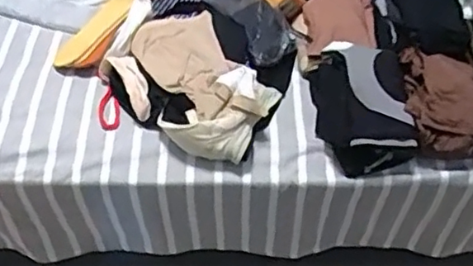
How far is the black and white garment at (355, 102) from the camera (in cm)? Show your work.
Edge pixels: (343, 43), (377, 172)
Real size ≈ 21.2 cm
Size in pixels = sqrt((377 - 343)^2 + (172 - 43)^2) = 133 px
Focal length ≈ 570 px
Distance from the camera = focal length * real size / size in pixels = 570 * 21.2 / 133 = 90.9 cm
